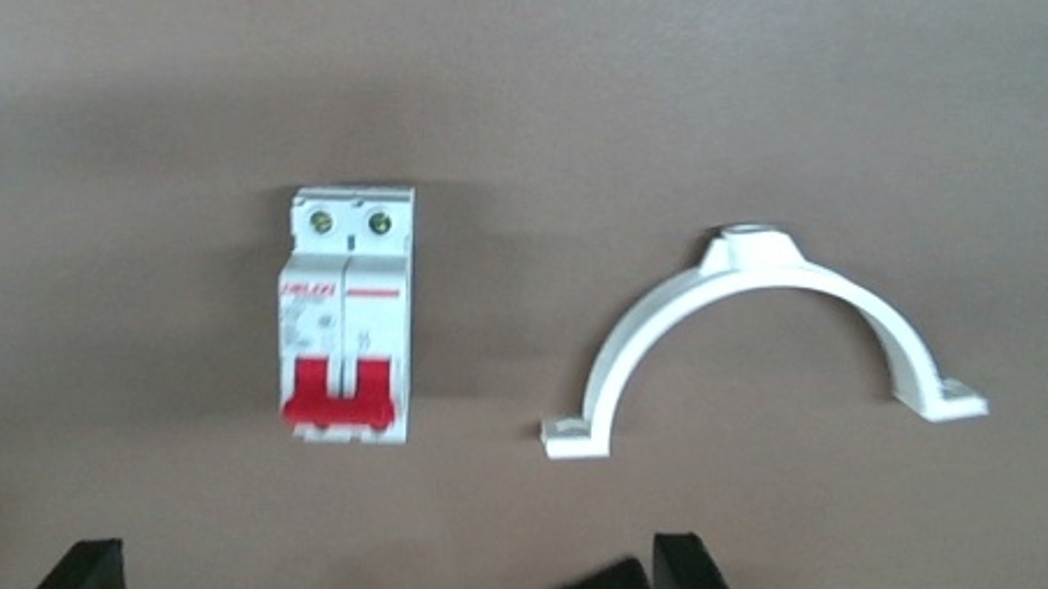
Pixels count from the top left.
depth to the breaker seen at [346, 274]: 0.259 meters
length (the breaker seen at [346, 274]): 0.077 meters
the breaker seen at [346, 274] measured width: 0.036 meters
